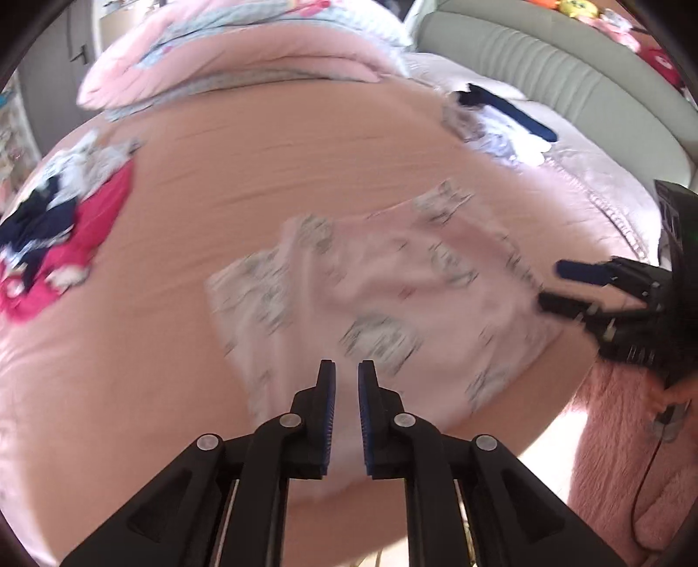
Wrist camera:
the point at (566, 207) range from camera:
13.2in.
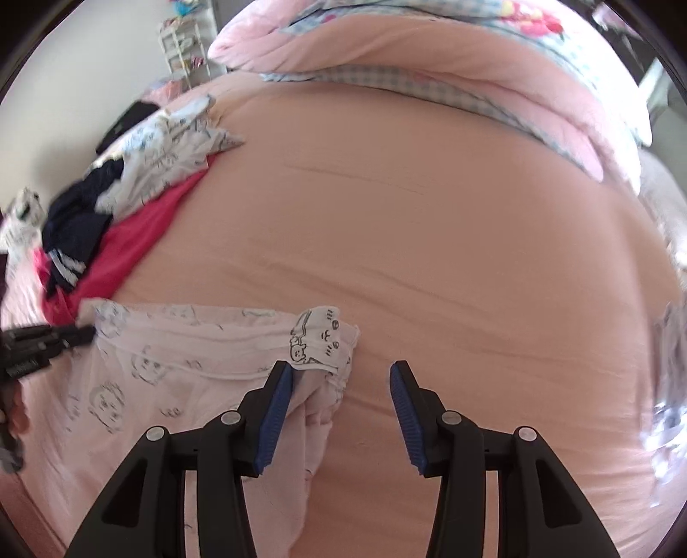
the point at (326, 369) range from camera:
4.8in.
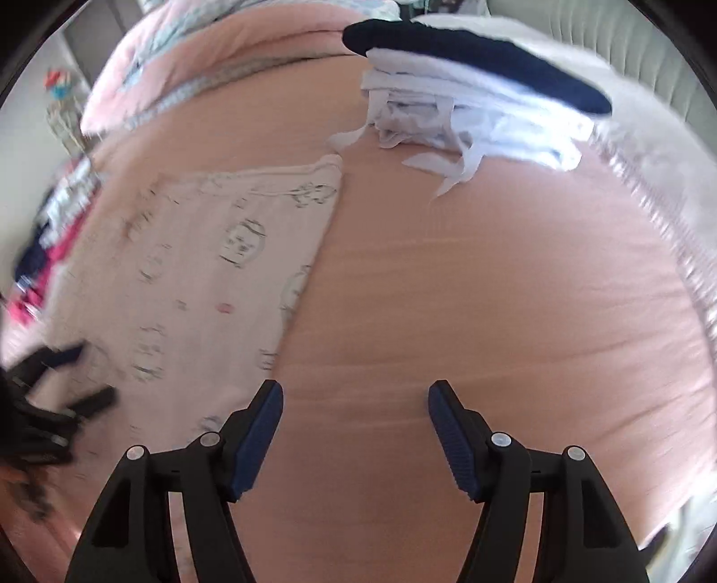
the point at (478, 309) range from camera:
5.2in.
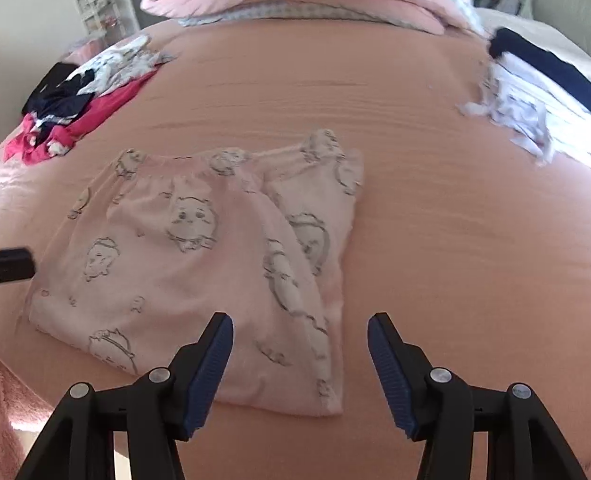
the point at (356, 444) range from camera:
4.5in.
